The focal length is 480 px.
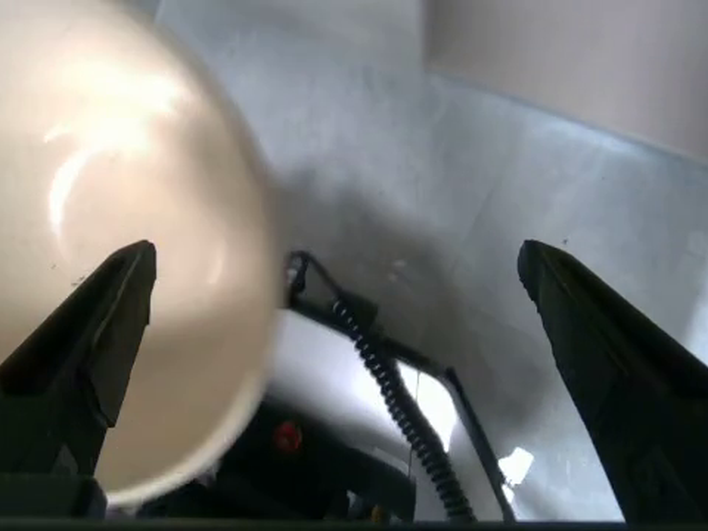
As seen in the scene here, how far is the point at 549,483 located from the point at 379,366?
40.1cm

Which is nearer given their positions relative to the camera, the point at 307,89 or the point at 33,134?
the point at 33,134

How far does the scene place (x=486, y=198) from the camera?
66.3cm

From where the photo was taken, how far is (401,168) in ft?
2.230

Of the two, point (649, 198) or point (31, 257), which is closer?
point (31, 257)

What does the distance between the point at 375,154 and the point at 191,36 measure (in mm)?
344

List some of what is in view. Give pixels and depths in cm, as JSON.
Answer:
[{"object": "bowl", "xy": [28, 221], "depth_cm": 16.5}]

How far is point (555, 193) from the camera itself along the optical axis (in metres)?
0.648

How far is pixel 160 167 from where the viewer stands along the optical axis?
0.522 ft

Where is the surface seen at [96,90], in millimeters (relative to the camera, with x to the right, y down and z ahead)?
(-82, -56, 146)

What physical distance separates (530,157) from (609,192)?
0.106 m

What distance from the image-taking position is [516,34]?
534 mm

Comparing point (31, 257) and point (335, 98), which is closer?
point (31, 257)

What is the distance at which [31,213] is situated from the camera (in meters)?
0.165

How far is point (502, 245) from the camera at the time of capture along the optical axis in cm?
66.5

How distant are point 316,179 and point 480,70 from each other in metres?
0.265

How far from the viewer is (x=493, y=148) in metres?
0.656

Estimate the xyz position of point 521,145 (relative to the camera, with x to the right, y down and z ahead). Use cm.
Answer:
(21.6, -15.7, 64.9)
